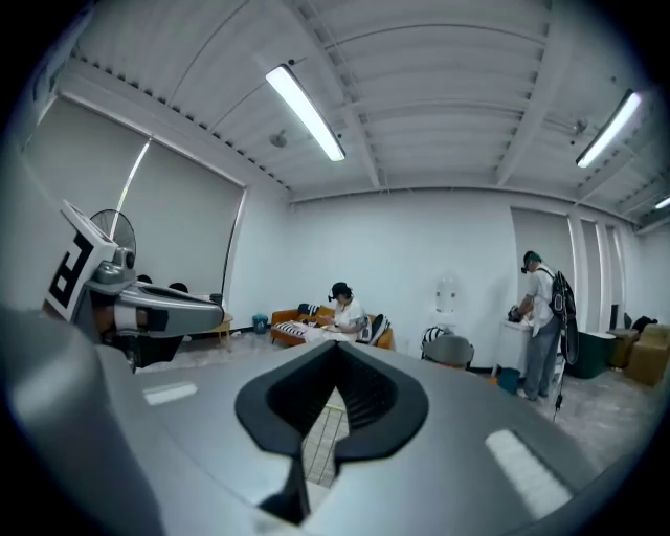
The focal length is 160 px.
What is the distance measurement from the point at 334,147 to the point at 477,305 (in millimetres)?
2621

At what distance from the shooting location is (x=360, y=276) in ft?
7.952

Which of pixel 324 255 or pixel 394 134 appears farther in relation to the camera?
pixel 324 255

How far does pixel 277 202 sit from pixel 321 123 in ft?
6.665

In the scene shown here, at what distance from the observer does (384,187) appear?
2298mm

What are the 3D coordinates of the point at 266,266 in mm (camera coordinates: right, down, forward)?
(-1323, 37, 2774)

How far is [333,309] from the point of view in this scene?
2.484 m

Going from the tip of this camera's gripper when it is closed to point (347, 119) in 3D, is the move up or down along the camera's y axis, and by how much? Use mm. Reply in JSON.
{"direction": "up", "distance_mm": 1497}

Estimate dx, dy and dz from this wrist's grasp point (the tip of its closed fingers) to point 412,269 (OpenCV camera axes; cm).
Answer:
(107.1, 2.0, 201.0)

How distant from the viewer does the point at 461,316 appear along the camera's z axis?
1739 millimetres

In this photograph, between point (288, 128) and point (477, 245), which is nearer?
point (288, 128)

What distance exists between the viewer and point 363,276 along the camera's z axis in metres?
2.407

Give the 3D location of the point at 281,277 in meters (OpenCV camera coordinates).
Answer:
(-1.144, 0.272, 3.067)

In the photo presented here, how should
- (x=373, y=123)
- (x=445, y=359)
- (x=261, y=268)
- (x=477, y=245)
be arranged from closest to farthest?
1. (x=445, y=359)
2. (x=373, y=123)
3. (x=477, y=245)
4. (x=261, y=268)

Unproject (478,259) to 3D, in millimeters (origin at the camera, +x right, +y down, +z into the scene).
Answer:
(1932, -73, 1743)

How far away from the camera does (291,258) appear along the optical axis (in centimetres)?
302.5

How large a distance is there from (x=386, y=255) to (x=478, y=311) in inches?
59.84

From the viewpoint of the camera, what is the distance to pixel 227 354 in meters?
1.587

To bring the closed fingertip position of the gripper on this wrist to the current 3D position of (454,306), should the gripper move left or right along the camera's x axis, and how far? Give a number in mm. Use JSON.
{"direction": "right", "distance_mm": 1503}

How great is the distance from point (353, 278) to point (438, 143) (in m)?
2.214

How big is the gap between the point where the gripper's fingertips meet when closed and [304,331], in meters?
2.139

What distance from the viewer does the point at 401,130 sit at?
1419 mm

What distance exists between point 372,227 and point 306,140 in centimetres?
159.2

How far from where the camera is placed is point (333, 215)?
2803 millimetres

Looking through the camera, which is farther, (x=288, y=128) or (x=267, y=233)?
(x=267, y=233)

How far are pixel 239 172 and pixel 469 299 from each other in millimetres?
3892

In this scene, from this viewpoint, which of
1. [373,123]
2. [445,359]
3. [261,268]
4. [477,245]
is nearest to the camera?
[445,359]
